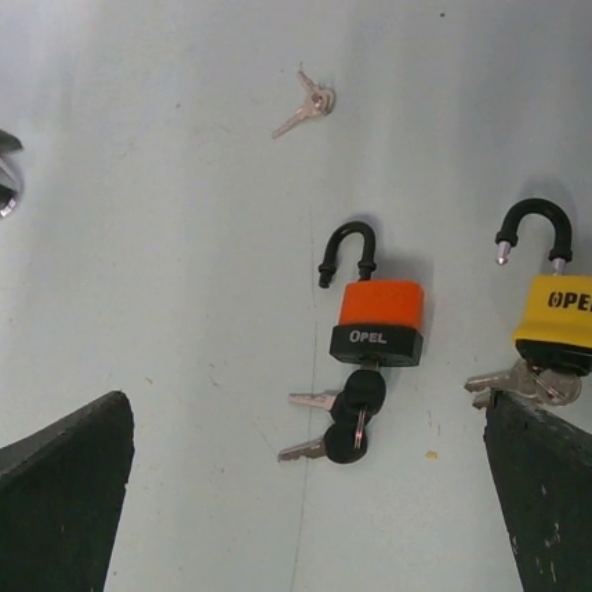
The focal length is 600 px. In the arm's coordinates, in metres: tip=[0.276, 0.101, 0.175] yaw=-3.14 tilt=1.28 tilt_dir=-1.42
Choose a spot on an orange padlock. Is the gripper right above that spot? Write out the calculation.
Orange padlock: pixel (378, 320)
Spot straight below the gripper: (462, 474)
Offset right in the image ≈ -0.030 m
Offset up in the image ≈ 0.075 m
Image right, in the arm's axes = (cos(yaw), sin(yaw)) = (cos(-3.14), sin(-3.14)) = (-1.000, -0.002)
Image up, in the arm's axes = (-sin(yaw), cos(yaw)) = (0.002, -1.000)
Move = offset right × image right + offset up × image up = -0.030 × (-1.000, -0.002) + 0.075 × (0.002, -1.000) = (0.030, -0.075) m
Target = tip + move = (0.276, 0.101) + (0.030, -0.075) = (0.306, 0.026) m
Distance to move = √(0.030² + (-0.075)²) = 0.081 m
Lined up (within 0.02 m)? 0.081 ≥ 0.02, so no
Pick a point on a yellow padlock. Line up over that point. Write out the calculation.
Yellow padlock: pixel (574, 319)
Spot straight below the gripper: (462, 474)
Offset right in the image ≈ 0.060 m
Offset up in the image ≈ 0.058 m
Image right, in the arm's axes = (cos(yaw), sin(yaw)) = (cos(-3.14), sin(-3.14)) = (-1.000, -0.002)
Image up, in the arm's axes = (-sin(yaw), cos(yaw)) = (0.002, -1.000)
Move = offset right × image right + offset up × image up = 0.060 × (-1.000, -0.002) + 0.058 × (0.002, -1.000) = (-0.060, -0.058) m
Target = tip + move = (0.276, 0.101) + (-0.060, -0.058) = (0.216, 0.043) m
Distance to move = √((-0.060)² + (-0.058)²) = 0.083 m
Lined up before the move (within 0.02 m)? 0.083 ≥ 0.02, so no
